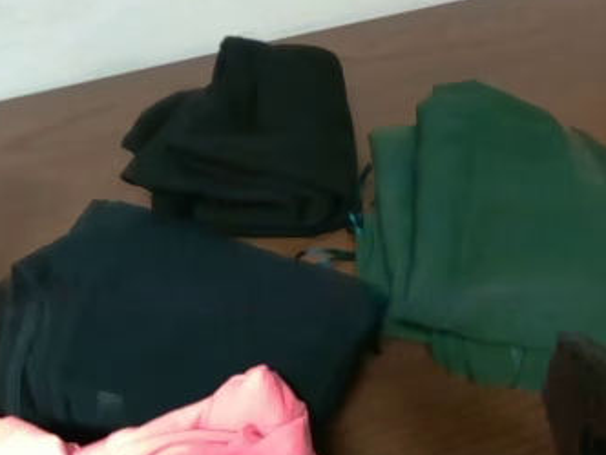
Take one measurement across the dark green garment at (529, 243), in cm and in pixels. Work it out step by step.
True size ≈ 13.7 cm
Opposite edges: (526, 388), (532, 106)
Size in the image = √((532 − 526)² + (388 − 106)²) = 282 px
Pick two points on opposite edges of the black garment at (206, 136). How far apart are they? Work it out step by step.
True size ≈ 16.3 cm
Opposite edges: (126, 136), (353, 136)
Size in the image = 353 − 126 = 227 px
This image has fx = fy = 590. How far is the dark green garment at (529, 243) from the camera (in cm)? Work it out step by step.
Depth = focal length × true size ÷ size in the image = 590 × 13.7 ÷ 282 = 28.7 cm
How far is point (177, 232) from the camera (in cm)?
32.9
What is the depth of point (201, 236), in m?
0.326
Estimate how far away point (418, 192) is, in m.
0.290
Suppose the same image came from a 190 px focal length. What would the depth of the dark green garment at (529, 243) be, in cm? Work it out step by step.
Depth = focal length × true size ÷ size in the image = 190 × 13.7 ÷ 282 = 9.2 cm
